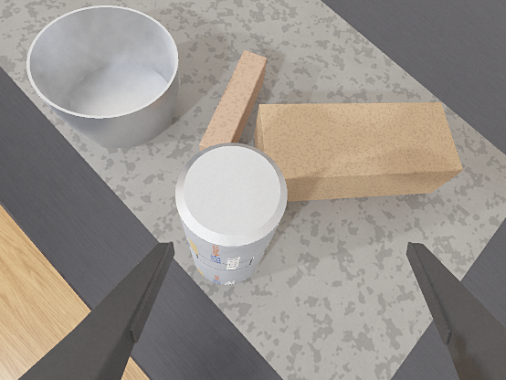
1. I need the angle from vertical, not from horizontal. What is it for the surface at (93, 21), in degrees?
4
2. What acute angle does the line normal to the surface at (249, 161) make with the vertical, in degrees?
0
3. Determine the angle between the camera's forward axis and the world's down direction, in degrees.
22
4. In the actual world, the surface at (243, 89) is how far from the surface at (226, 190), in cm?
16.3
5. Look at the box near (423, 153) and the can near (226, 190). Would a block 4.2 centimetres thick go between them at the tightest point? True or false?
false
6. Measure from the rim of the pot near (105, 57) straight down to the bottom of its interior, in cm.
5.7
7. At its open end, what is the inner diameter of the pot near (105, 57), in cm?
10.0
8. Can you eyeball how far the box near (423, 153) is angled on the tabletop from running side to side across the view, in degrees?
5
